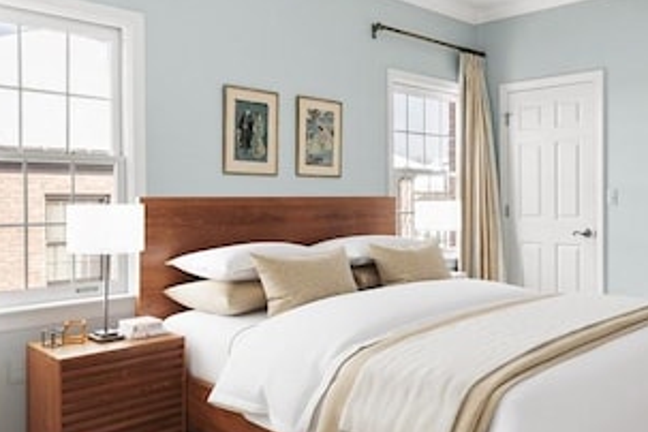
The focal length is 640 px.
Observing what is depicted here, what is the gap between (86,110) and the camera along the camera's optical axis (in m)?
3.44

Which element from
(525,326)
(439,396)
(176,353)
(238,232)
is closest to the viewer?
(439,396)

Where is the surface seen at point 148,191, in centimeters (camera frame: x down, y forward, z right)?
(-14, 356, -90)

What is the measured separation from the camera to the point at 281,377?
100 inches

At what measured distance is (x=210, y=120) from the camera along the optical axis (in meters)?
3.78

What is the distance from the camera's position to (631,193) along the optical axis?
4420mm

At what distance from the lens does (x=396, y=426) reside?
2.06 m

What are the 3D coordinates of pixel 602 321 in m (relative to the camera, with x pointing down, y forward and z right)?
(0.45, 2.60, 1.19)

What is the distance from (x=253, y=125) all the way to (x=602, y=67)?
265cm

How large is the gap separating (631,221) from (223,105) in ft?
9.74

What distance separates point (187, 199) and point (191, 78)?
26.8 inches

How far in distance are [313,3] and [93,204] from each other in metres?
1.97

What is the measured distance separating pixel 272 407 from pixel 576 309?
141cm

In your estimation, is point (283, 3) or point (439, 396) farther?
point (283, 3)

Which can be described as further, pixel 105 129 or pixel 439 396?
pixel 105 129

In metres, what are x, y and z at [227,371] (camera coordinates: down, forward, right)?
(0.65, 2.84, -0.39)

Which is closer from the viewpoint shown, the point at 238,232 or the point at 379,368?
the point at 379,368

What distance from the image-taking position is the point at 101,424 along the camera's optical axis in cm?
295

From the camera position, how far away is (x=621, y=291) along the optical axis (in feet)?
14.8

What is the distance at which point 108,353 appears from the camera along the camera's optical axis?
2.94 m

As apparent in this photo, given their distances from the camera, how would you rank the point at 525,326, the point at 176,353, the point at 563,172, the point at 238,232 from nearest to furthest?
the point at 525,326 → the point at 176,353 → the point at 238,232 → the point at 563,172

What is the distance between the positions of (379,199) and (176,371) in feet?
6.60

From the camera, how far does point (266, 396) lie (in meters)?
2.61
